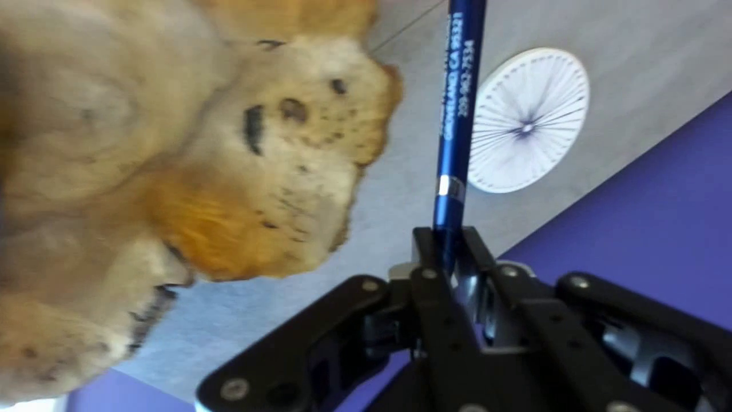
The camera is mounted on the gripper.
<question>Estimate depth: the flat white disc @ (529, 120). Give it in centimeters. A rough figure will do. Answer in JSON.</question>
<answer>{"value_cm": 30}</answer>
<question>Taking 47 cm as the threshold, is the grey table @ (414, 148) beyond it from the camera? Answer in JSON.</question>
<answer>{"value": false}</answer>
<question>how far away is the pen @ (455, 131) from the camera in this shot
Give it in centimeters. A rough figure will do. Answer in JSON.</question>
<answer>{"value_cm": 14}</answer>
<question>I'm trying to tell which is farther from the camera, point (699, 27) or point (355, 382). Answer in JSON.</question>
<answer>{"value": "point (699, 27)"}</answer>
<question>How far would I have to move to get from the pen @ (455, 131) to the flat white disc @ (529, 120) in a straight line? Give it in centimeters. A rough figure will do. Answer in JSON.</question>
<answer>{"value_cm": 19}</answer>
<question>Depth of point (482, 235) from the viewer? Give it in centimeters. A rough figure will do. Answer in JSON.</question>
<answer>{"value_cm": 35}</answer>
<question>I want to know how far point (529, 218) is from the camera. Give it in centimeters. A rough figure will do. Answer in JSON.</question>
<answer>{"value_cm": 36}</answer>
